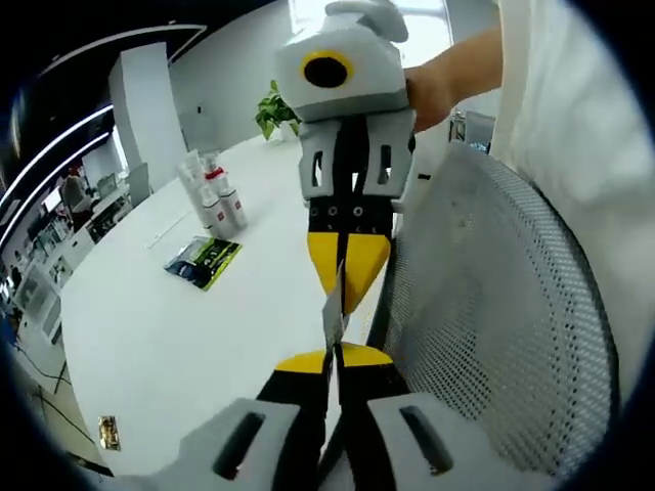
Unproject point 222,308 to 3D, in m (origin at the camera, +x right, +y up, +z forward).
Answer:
(-0.155, -0.089, 0.271)

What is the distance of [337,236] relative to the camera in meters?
0.124

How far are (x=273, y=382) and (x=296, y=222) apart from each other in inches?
14.26

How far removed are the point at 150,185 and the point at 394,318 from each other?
2.996m

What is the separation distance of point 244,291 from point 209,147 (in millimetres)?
3439

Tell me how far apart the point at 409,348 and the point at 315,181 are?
7.35 inches

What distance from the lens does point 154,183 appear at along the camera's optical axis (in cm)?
194.9

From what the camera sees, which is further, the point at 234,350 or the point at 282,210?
the point at 282,210

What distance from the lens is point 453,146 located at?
0.232 m

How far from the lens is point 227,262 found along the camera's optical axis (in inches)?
13.45

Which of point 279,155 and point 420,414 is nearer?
point 420,414

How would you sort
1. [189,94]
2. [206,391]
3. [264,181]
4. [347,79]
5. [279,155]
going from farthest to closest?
[189,94]
[279,155]
[264,181]
[206,391]
[347,79]

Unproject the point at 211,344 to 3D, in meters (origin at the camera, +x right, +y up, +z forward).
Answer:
(-0.155, -0.127, 0.226)

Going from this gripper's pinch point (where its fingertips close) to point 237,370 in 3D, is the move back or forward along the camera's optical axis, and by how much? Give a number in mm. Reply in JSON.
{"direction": "forward", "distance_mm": 76}

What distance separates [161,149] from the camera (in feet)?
6.256

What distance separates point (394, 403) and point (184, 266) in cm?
41.6

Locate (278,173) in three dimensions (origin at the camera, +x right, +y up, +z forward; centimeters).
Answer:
(-16.9, 23.3, 65.3)

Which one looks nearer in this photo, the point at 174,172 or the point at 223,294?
the point at 223,294

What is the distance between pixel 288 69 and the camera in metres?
0.085

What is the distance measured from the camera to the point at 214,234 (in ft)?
1.276

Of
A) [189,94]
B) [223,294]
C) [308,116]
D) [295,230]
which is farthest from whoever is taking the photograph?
[189,94]

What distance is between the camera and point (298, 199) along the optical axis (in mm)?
490

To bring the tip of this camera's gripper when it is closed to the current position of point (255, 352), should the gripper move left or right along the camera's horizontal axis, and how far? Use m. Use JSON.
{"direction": "left", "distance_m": 0.086}

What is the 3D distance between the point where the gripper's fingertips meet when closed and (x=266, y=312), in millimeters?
164

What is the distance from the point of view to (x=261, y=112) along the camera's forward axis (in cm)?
94.8

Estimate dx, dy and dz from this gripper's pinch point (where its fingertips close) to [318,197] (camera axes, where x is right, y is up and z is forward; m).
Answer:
(-0.005, 0.080, 0.007)

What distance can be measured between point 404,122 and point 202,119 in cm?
358.3
